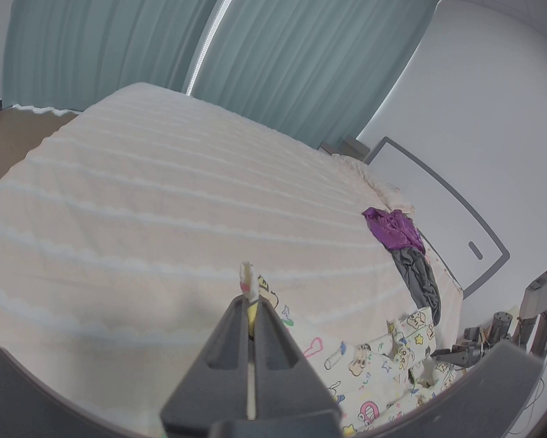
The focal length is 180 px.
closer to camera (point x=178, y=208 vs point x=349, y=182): Point x=178, y=208
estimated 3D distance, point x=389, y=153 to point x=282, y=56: 1.274 m
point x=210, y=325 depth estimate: 0.174 m
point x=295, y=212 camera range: 0.449 m
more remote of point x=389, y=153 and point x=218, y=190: Point x=389, y=153
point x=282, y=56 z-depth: 1.041 m
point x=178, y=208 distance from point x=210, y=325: 0.179 m
